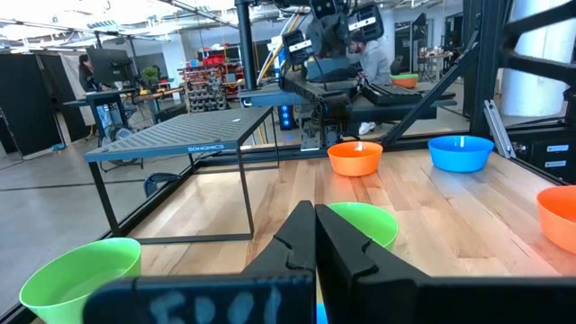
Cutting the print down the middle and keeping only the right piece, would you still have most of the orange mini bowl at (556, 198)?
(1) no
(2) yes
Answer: 2
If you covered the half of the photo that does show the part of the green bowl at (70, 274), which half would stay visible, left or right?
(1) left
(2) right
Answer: 2
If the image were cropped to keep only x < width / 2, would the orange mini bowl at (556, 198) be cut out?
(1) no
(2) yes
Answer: 2
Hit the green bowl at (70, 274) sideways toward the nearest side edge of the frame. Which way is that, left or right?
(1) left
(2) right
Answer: 1
